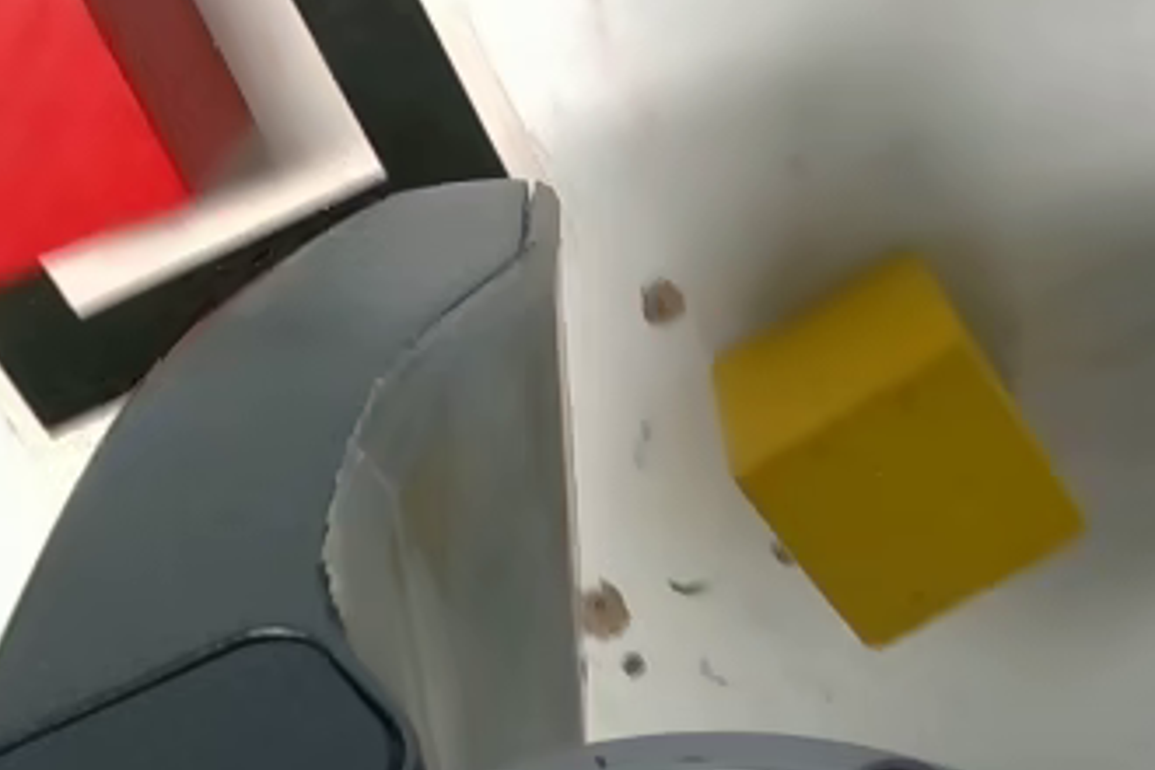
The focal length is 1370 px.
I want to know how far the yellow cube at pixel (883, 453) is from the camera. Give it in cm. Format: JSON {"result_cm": 20.1}
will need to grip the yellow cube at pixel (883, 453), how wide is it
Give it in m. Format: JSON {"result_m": 0.039}
